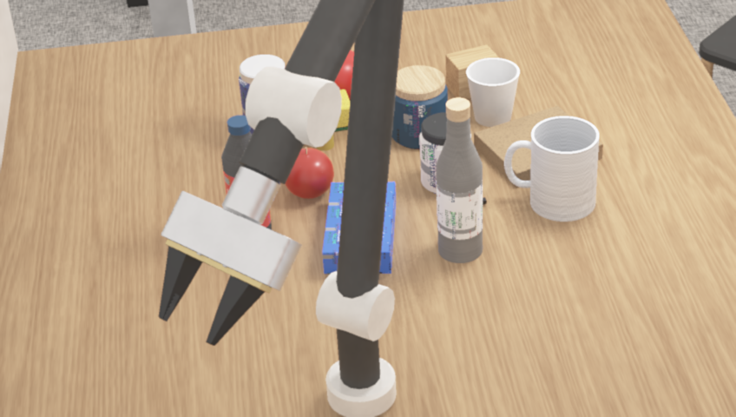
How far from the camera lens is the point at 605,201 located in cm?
206.2

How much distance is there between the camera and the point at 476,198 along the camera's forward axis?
6.286 ft

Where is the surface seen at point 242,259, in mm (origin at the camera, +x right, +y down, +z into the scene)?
(-115, 46, 1350)

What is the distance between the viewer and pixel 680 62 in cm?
235.1

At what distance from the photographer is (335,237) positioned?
1.967 meters

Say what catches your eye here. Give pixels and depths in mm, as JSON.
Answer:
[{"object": "cup", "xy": [492, 89], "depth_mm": 2178}, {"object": "bottle", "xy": [459, 188], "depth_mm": 1896}]

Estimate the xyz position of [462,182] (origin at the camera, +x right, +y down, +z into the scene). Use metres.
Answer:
(0.120, -0.034, 1.890)

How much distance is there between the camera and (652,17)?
2.472 meters

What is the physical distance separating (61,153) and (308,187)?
16.44 inches

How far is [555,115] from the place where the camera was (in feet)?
7.210

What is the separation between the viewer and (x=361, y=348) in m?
1.695

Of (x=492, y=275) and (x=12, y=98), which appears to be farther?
(x=12, y=98)

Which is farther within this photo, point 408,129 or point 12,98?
point 12,98

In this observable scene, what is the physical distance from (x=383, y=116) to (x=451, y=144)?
1.036 ft

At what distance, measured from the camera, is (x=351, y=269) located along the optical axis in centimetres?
164.4

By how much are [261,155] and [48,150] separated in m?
0.955

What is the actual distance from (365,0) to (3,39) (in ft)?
3.573

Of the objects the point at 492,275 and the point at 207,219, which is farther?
the point at 492,275
